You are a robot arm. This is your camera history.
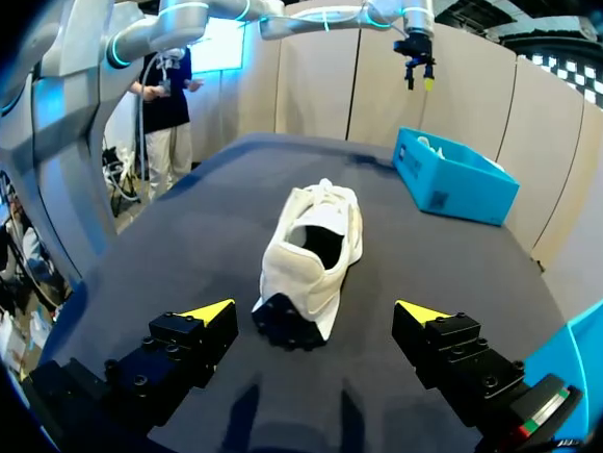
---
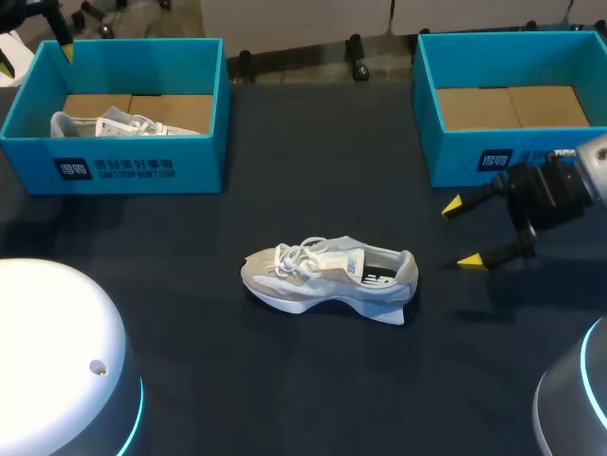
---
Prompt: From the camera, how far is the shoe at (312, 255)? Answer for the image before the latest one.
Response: Its depth is about 17.0 cm.

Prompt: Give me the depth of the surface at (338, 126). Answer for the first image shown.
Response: It's 171.8 cm away.

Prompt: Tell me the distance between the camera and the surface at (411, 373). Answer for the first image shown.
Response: Somewhere near 18.4 cm.

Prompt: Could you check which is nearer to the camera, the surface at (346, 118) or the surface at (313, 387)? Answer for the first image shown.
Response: The surface at (313, 387) is nearer.

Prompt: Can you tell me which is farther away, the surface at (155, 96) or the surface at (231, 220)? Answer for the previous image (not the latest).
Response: I think the surface at (155, 96).

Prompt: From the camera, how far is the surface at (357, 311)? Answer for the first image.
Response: The camera is 25.8 cm from the surface at (357, 311).

